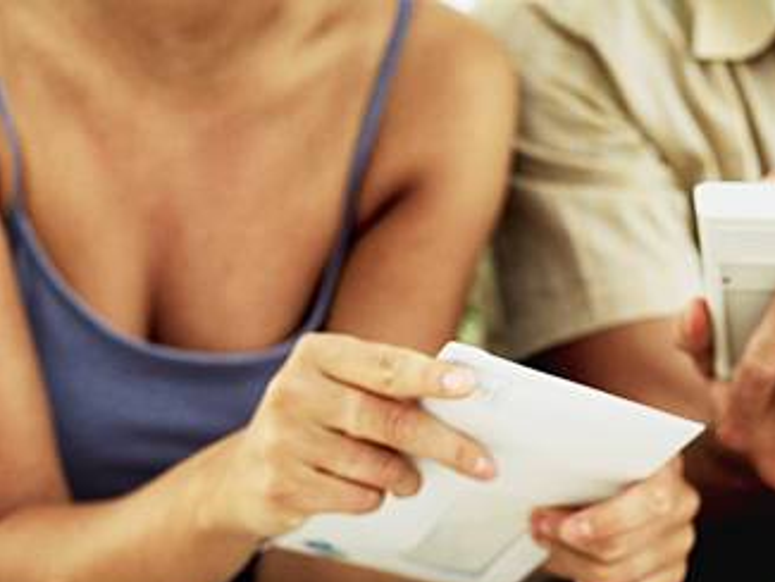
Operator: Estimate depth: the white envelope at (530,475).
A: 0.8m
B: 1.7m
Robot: B
